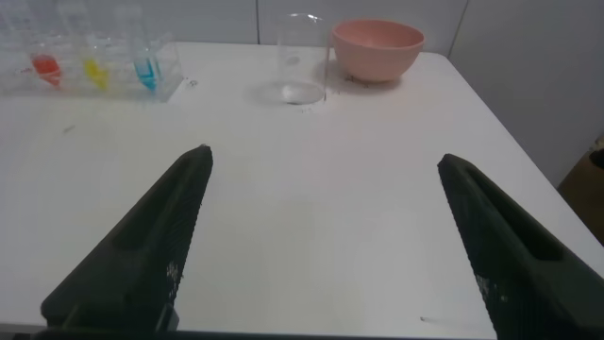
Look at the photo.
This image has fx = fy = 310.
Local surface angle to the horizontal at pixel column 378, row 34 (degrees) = 69
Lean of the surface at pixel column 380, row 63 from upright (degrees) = 20
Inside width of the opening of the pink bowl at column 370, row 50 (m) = 0.141
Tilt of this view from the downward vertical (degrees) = 49
